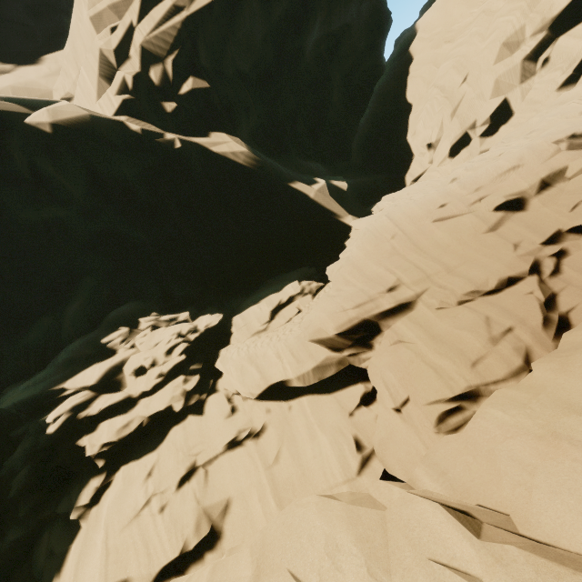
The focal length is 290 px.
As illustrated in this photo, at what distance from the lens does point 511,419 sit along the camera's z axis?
15.4ft

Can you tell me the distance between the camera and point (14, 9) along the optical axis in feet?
83.1

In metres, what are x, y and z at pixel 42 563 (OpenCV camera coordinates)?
(-7.36, 8.06, 8.61)

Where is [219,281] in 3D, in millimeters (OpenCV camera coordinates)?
(-4324, -578, 17625)

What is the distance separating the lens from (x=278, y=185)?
695 inches

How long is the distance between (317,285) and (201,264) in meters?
7.29

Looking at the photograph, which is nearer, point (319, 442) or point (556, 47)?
point (319, 442)

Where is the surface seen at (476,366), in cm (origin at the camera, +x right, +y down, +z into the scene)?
(518, 209, 810)

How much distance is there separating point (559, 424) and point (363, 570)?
10.9ft

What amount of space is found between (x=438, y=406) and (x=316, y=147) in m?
21.3

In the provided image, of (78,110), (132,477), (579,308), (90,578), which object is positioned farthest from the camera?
(78,110)

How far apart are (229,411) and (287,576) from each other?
7.52 m

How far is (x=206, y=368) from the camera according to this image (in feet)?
41.5

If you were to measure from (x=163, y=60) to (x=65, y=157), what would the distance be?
8.89 meters

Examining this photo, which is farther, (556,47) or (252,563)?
(556,47)

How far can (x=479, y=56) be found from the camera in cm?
1558

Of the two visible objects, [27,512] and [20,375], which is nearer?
[27,512]

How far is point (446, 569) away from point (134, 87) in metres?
23.3

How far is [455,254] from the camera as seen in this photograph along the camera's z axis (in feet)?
35.1

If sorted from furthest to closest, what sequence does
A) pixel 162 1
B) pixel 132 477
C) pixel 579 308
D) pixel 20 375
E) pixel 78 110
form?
pixel 162 1
pixel 78 110
pixel 20 375
pixel 132 477
pixel 579 308

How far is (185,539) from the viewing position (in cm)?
802

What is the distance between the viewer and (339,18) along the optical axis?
24.3 metres

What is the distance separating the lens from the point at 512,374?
26.0 feet
